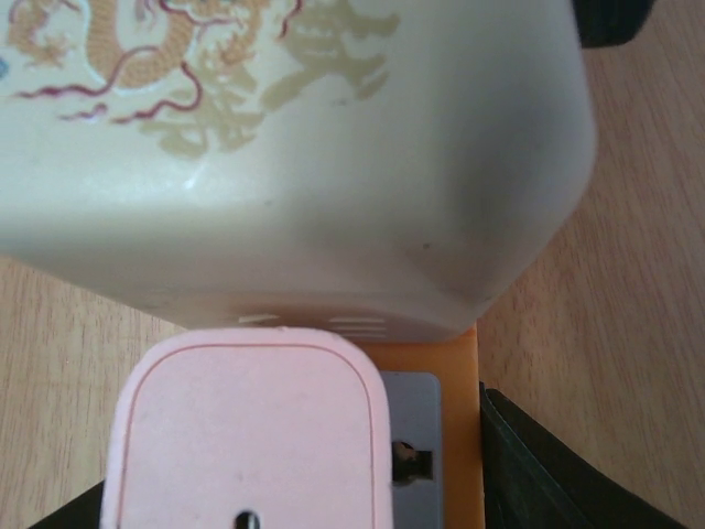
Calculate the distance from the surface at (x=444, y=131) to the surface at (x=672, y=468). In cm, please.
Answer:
11.6cm
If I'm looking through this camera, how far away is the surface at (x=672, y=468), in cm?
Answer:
10.4cm
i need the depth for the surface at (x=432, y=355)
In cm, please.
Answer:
8.5cm
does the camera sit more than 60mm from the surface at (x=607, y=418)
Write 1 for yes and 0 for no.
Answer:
1
